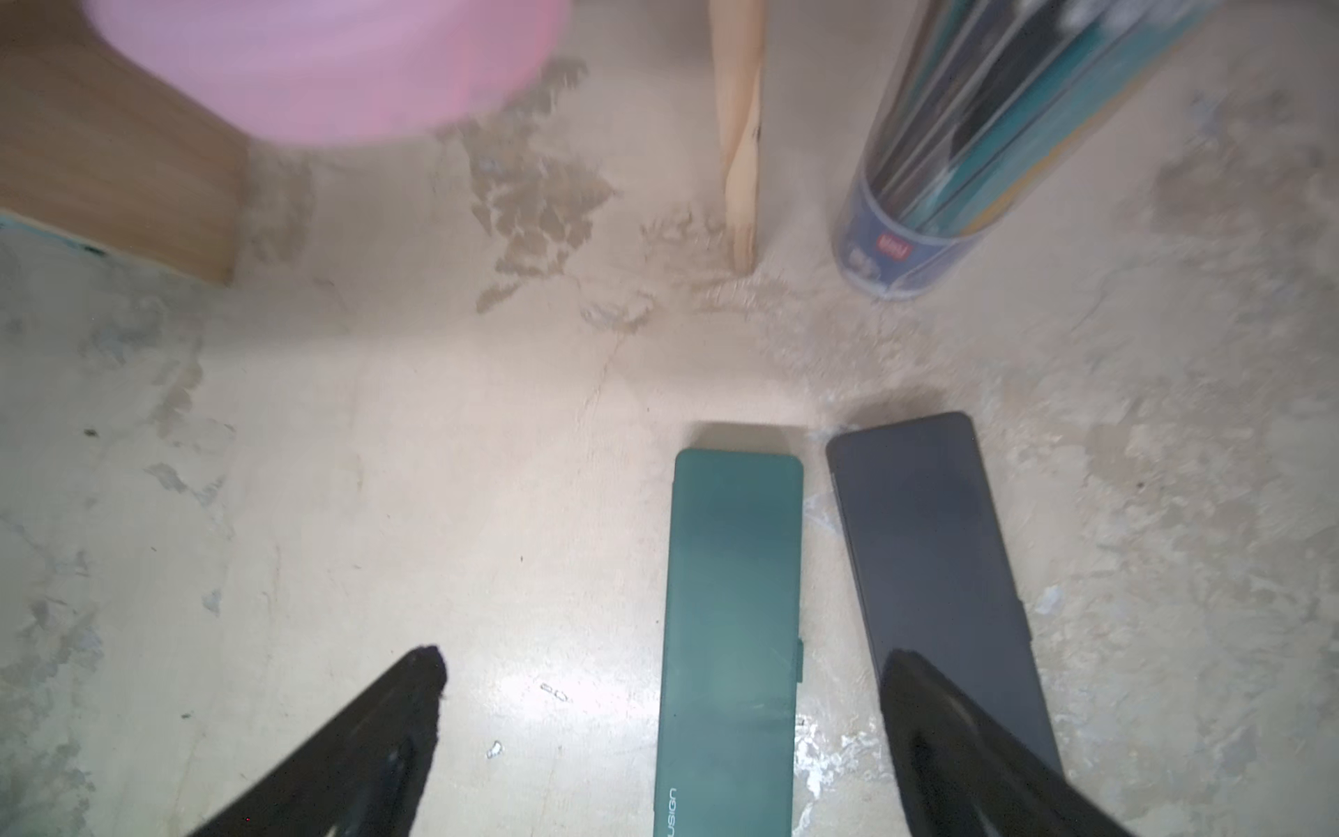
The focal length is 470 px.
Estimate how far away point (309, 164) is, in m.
0.355
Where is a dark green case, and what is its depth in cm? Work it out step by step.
Position in the image: (732, 597)
Edge pixels: (665, 642), (801, 650)
Size in pixels = sqrt((801 - 665)^2 + (650 - 642)^2) = 136 px
Real size ≈ 7.2 cm
Distance from the camera = focal length * real size / size in pixels = 470 * 7.2 / 136 = 24.9 cm
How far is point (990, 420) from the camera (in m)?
0.259
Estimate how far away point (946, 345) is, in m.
0.266
